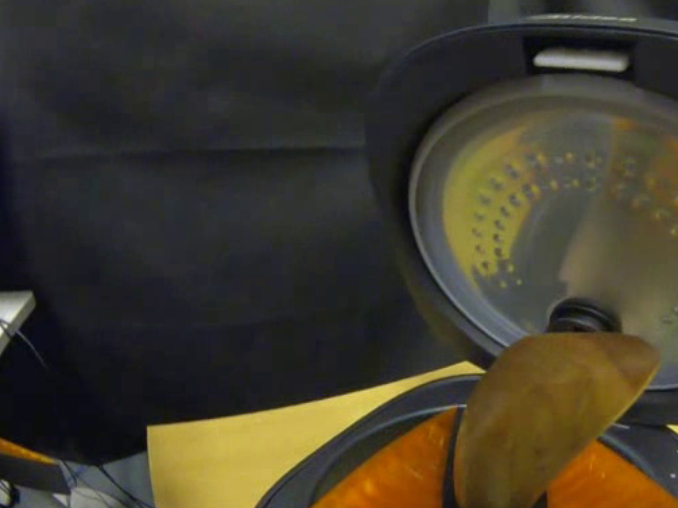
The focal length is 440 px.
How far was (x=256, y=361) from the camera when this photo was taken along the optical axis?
1215 millimetres

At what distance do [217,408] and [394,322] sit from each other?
622 millimetres

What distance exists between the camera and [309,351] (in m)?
1.288

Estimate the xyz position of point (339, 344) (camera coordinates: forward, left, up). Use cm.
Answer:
(131.2, 1.2, -31.1)

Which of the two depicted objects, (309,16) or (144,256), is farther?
(144,256)

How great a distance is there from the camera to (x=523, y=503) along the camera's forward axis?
0.253 ft

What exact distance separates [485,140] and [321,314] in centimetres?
111.9

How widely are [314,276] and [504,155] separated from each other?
1042 mm

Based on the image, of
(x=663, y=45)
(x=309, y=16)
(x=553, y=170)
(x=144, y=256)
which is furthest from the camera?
(x=144, y=256)

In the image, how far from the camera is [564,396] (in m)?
0.082

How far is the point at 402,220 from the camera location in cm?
23.7

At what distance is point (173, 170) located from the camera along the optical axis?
3.075ft

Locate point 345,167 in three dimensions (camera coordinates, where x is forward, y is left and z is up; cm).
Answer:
(109.0, -1.1, 24.6)

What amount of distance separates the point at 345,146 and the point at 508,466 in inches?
41.10

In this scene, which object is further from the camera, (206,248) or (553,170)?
(206,248)

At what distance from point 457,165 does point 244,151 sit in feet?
2.860

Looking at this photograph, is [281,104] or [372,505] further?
[281,104]

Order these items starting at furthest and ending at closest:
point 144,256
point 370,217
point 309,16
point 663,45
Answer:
point 370,217
point 144,256
point 309,16
point 663,45

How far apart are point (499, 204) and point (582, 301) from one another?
7.4cm

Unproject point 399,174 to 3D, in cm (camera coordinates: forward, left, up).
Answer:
(21.4, -3.0, 4.5)

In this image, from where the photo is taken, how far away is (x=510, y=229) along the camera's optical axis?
0.654 feet

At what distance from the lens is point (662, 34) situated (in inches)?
3.11

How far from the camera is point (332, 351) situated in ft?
4.308
